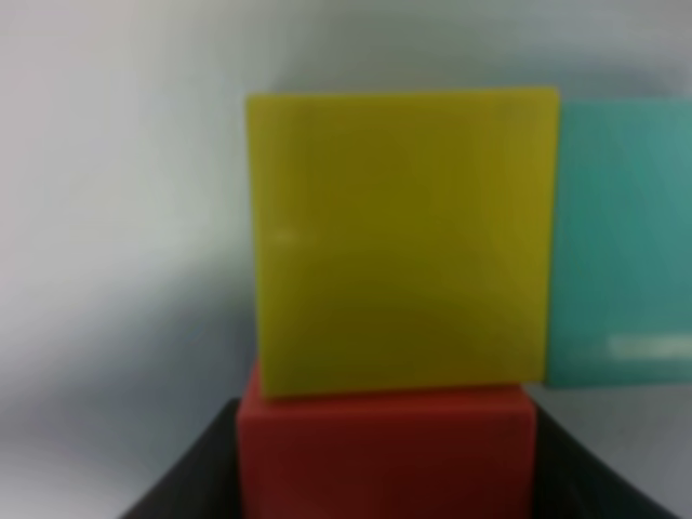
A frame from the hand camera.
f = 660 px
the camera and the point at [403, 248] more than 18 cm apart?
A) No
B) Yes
A
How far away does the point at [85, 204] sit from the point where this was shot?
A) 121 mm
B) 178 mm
A
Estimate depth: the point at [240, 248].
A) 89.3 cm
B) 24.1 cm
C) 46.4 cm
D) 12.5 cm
D
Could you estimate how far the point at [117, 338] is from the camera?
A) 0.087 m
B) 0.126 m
B
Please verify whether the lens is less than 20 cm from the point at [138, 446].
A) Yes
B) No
A
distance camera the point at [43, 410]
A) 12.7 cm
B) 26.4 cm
A
